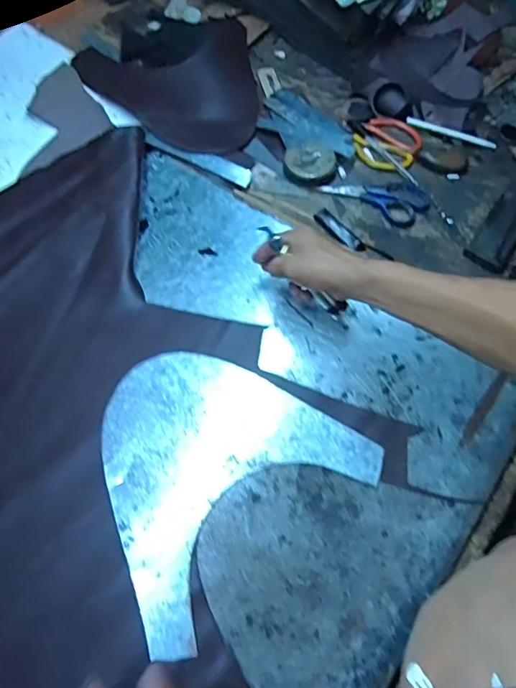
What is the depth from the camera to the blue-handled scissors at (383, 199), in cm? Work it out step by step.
Edge pixels: (321, 186), (409, 227)
Actual size across the view ≈ 14.2 cm
Apparent size = sqrt((409 - 321)^2 + (227 - 186)^2) = 97 px
Focal length ≈ 490 px
Depth = focal length * actual size / apparent size = 490 * 14.2 / 97 = 71.7 cm
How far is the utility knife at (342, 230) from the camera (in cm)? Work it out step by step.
Edge pixels: (317, 212), (361, 252)
Actual size across the view ≈ 8.6 cm
Apparent size = sqrt((361 - 317)^2 + (252 - 212)^2) = 59 px
Depth = focal length * actual size / apparent size = 490 * 8.6 / 59 = 71.4 cm
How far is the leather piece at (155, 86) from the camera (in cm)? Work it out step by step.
Edge pixels: (81, 82), (256, 82)
Actual size across the view ≈ 27.5 cm
Apparent size = 256 - 81 = 175 px
Depth = focal length * actual size / apparent size = 490 * 27.5 / 175 = 77.0 cm
